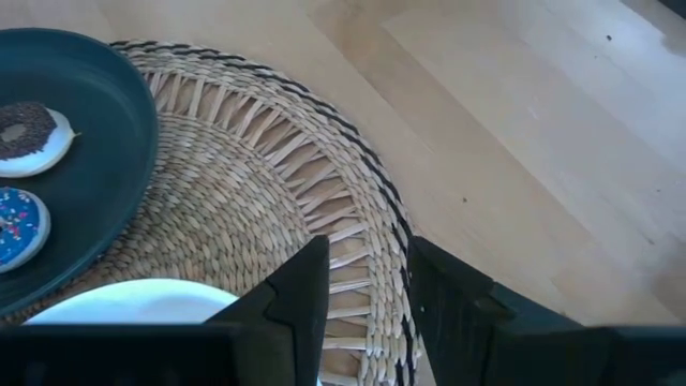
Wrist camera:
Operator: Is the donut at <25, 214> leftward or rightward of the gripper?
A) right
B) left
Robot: B)
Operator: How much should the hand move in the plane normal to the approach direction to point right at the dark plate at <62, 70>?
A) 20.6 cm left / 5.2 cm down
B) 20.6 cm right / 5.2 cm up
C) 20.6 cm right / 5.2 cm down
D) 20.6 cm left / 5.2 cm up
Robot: D)
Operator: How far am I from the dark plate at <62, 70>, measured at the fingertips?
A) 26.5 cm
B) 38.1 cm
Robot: A)
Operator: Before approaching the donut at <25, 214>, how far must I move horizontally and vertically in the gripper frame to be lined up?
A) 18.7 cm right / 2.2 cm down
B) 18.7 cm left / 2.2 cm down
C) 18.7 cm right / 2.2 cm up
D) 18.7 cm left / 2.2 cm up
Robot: B)
